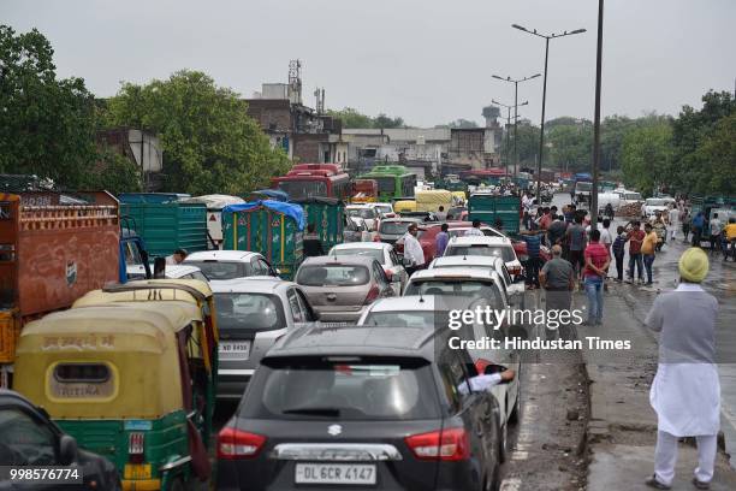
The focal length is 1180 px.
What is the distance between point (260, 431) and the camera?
713 cm

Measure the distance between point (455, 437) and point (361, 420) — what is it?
572 mm

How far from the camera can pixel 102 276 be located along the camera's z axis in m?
12.9

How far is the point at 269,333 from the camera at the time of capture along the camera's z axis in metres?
12.9

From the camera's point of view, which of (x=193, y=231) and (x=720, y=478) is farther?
(x=193, y=231)

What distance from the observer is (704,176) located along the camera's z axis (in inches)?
2719

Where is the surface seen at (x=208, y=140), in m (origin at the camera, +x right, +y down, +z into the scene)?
(-7.31, -4.83, 54.22)

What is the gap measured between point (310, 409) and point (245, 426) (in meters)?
0.41

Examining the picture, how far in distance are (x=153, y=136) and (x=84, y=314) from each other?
43146 millimetres

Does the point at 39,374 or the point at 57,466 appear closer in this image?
the point at 57,466

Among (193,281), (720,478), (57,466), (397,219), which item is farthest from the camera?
(397,219)

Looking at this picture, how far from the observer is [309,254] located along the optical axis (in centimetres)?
2806

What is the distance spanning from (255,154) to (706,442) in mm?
47621

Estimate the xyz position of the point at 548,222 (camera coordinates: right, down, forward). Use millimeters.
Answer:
(5047, -654, 32969)

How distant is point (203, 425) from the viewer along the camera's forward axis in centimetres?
1090

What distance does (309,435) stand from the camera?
23.2 ft

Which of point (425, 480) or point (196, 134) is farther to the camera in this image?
point (196, 134)

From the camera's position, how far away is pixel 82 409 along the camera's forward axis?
8.56 metres

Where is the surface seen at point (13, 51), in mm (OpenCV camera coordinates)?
(-8808, -4830, 29406)

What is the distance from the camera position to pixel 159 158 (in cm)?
5091

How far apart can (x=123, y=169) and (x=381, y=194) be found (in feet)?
105

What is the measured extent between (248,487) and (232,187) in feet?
156

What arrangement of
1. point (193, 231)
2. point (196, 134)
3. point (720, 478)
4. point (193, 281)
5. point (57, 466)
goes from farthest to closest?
point (196, 134) → point (193, 231) → point (193, 281) → point (720, 478) → point (57, 466)
